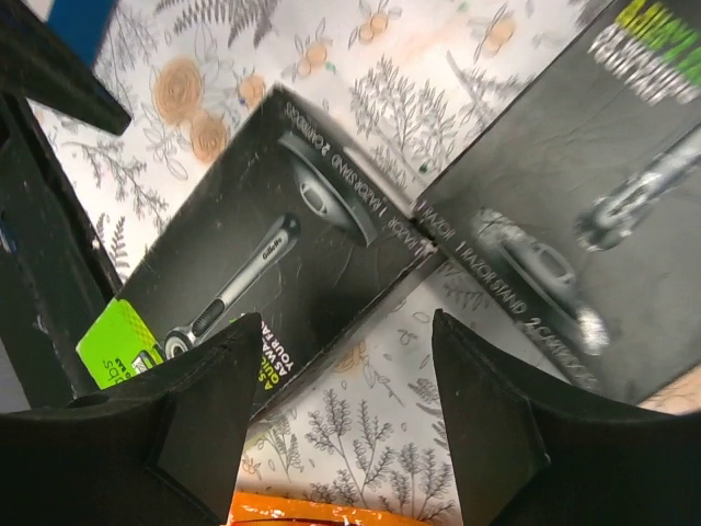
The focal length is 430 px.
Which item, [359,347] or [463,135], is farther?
[359,347]

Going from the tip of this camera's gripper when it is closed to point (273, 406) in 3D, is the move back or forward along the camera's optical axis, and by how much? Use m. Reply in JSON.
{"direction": "forward", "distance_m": 0.041}

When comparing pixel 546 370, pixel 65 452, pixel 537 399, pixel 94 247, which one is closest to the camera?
pixel 65 452

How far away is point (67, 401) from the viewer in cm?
32.0

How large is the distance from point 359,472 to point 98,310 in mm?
219

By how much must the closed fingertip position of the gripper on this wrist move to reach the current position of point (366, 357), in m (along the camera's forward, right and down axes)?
(0.075, 0.009, 0.028)

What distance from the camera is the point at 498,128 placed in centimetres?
14.4

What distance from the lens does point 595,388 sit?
13.5 cm

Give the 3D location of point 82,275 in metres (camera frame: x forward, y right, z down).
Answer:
(0.314, -0.198, 0.006)

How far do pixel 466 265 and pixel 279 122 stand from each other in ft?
0.314

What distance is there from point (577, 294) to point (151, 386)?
124mm

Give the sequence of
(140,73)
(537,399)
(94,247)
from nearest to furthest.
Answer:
(537,399) → (140,73) → (94,247)

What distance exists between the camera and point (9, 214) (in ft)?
1.133

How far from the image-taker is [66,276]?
32.1 centimetres

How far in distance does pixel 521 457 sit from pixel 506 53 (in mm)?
181

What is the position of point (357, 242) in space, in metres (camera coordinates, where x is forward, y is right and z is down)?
(0.166, 0.003, -0.010)

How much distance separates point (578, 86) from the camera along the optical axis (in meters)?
0.135

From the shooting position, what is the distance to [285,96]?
0.176m

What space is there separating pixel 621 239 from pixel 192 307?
0.573 ft

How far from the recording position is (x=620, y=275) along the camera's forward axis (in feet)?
0.434

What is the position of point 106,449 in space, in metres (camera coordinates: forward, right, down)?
(0.056, -0.032, 0.024)

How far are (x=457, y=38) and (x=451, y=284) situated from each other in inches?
4.55

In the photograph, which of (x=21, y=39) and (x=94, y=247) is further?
(x=94, y=247)

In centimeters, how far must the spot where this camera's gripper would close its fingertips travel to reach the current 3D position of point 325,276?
2.9

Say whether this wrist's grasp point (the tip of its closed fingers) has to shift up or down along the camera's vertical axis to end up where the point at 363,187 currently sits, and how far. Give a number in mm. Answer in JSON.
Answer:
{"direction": "up", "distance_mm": 50}

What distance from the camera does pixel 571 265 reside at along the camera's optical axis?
0.137 meters

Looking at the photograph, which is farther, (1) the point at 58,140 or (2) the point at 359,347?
(1) the point at 58,140
